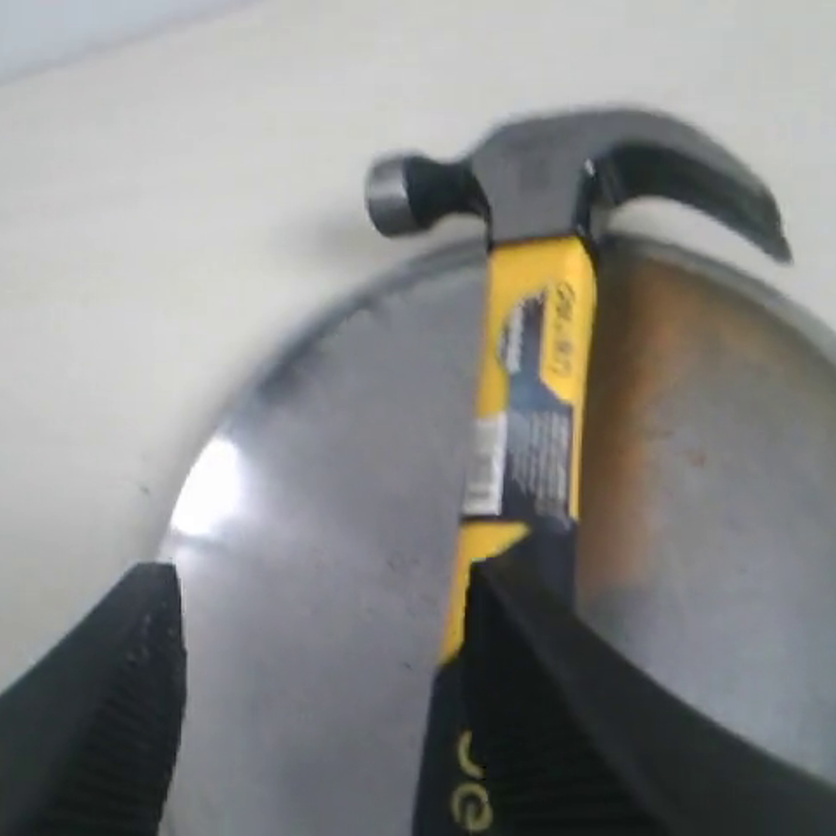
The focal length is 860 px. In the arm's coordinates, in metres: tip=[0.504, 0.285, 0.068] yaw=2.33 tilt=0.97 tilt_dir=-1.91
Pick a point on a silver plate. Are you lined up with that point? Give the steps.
Silver plate: pixel (727, 573)
Spot straight below the gripper: (565, 706)
Gap right in the picture ≈ 0.040 m
Gap up in the picture ≈ 0.025 m
Picture right, in the arm's axes = (cos(yaw), sin(yaw)) = (cos(2.33), sin(2.33)) = (-0.688, 0.725)
Picture up, in the arm's axes = (-sin(yaw), cos(yaw)) = (-0.725, -0.688)
Move = gap right · picture right + gap up · picture up = 0.040 · (-0.688, 0.725) + 0.025 · (-0.725, -0.688) = (-0.046, 0.012) m
New position = tip + move = (0.504, 0.285) + (-0.046, 0.012) = (0.458, 0.297) m
Distance to move = √((-0.046)² + 0.012²) = 0.048 m
Lined up (within 0.02 m)? 0.048 ≥ 0.02, so no
